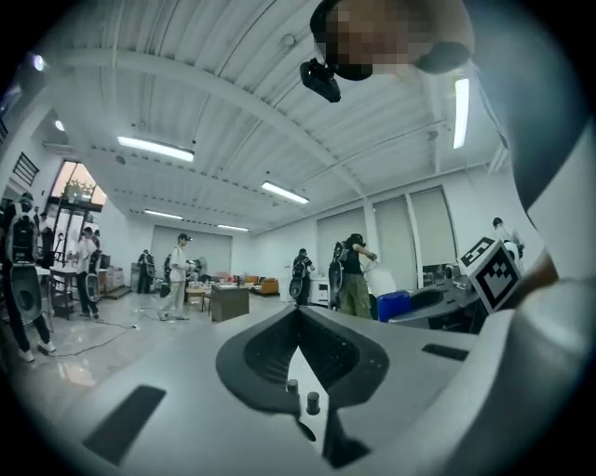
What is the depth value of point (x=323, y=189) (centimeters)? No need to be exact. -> Point (x=323, y=189) is at a depth of 353 centimeters.
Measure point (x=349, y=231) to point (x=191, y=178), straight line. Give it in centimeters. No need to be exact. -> Point (x=191, y=178) lies at a distance from point (x=349, y=231) of about 422 centimeters.
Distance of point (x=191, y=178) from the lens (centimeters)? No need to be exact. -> Point (x=191, y=178) has a depth from the camera of 245 centimeters.
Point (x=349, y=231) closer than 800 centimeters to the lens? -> yes
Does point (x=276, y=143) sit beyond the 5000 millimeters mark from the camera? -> no
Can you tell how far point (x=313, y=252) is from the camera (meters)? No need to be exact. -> From the lens, point (x=313, y=252) is about 4.70 meters away.
